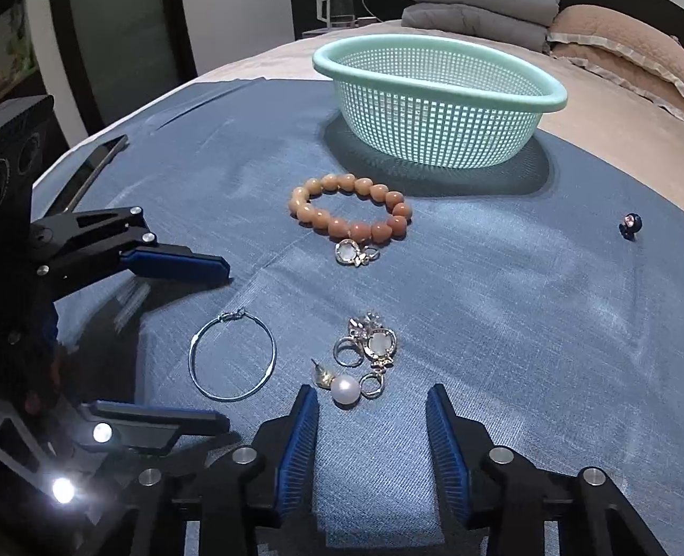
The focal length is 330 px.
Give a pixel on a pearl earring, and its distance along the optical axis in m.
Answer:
(345,390), 0.122 m

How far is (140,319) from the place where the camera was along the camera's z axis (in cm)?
16.0

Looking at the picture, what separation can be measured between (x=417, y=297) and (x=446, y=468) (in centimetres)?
8.7

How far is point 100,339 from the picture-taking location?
155 mm

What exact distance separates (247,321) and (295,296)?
27 mm

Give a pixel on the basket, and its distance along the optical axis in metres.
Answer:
(436,123), 0.183 metres

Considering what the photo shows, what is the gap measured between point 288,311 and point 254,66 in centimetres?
67.0

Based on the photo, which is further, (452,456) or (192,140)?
(192,140)

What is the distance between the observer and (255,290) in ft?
0.540

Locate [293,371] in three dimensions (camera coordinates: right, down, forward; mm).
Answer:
(-21, 39, 134)

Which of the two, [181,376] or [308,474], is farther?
[181,376]

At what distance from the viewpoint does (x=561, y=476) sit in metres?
0.059

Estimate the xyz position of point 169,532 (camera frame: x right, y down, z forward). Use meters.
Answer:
(-0.040, 0.054, 0.048)

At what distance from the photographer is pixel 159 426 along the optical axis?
0.093m

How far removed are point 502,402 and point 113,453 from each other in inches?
5.88

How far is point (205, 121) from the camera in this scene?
356 mm

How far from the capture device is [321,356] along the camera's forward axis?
13.7cm

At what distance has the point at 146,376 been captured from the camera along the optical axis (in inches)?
5.39

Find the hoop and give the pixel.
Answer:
(273, 355)
